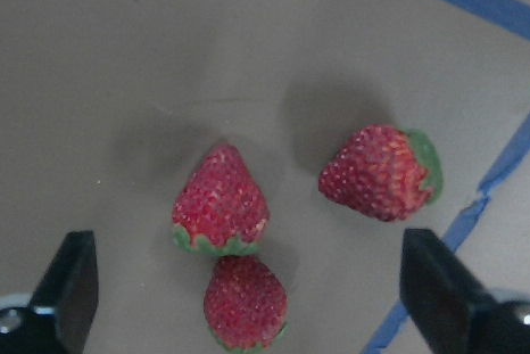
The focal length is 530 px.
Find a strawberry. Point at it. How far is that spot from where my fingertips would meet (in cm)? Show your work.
Where the fingertips would meet: at (247, 246), depth ≈ 15.9 cm
Strawberry: at (386, 174), depth ≈ 16.6 cm
Ahead = object depth − fingertip depth = 16.6 − 15.9 = 0.7 cm
Right of the fingertips ≈ 4.4 cm
Down from the fingertips ≈ -2.1 cm
Distance = √(ahead² + right² + down²) = √(0.7² + 4.4² + (-2.1)²) = 4.9 cm
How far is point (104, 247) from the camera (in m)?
0.199
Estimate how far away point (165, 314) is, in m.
0.216
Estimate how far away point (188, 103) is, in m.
0.178
